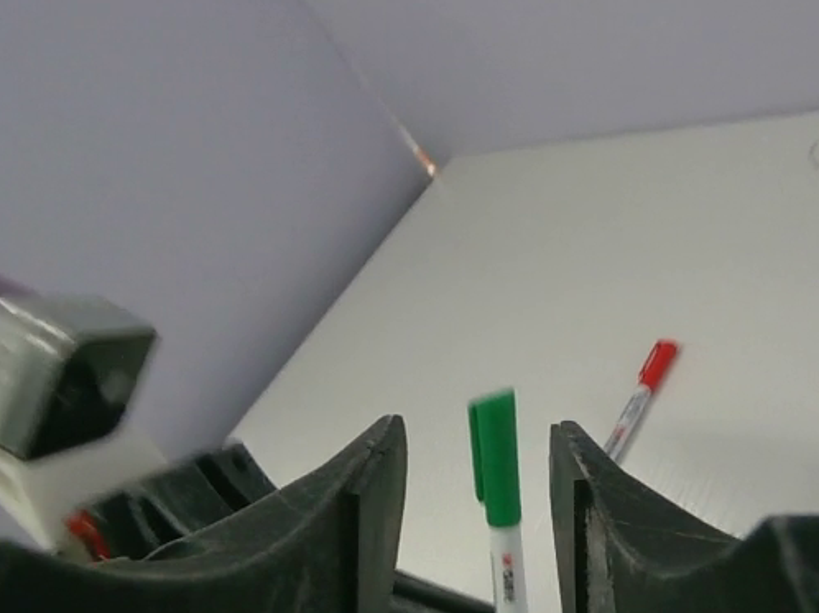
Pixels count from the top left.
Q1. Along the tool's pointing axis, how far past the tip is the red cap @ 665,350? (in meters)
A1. 0.202 m.

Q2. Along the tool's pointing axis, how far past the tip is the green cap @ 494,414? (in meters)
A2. 0.023 m.

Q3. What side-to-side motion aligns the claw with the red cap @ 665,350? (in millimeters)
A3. 113 mm right.

